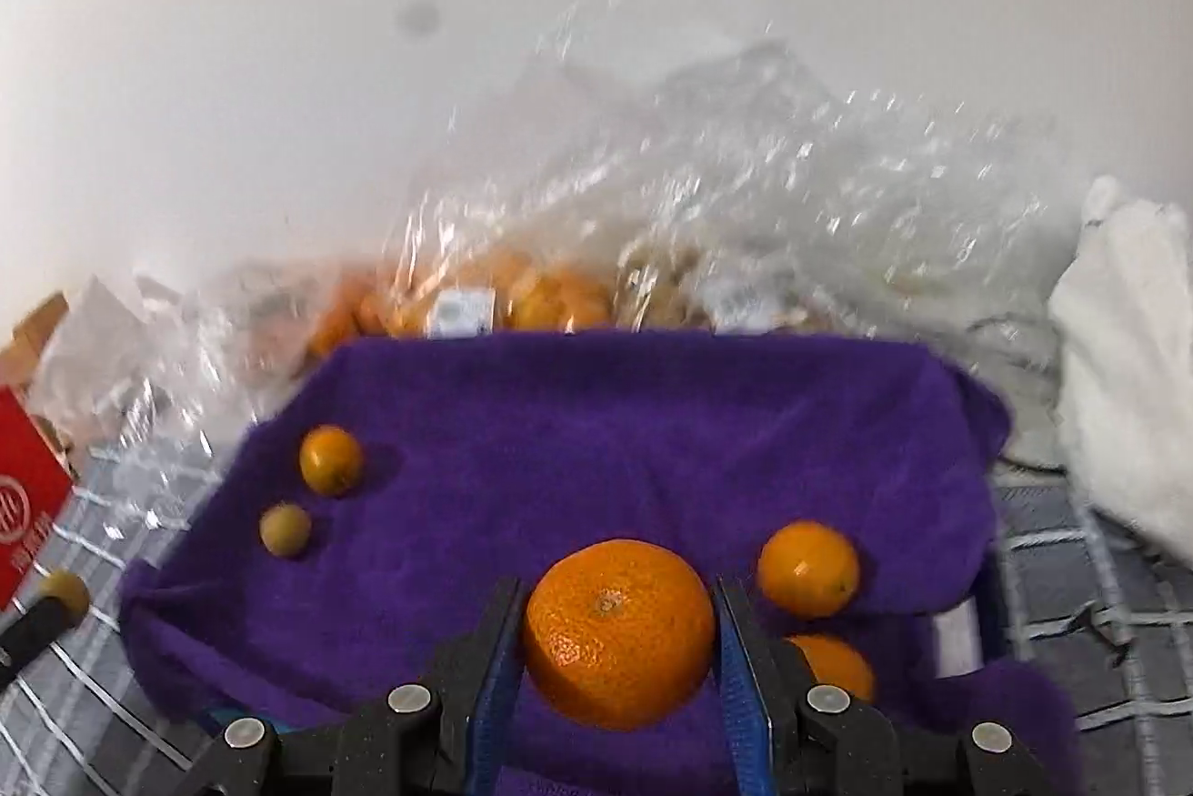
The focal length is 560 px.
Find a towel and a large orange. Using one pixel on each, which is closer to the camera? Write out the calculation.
Towel: at (508, 452), depth ≈ 26.2 cm
Large orange: at (619, 620), depth ≈ 9.9 cm
Compare the depths: 9.9 < 26.2
Closer: large orange
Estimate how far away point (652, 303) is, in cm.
29.8
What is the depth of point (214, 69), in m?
0.325
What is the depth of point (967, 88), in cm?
26.5
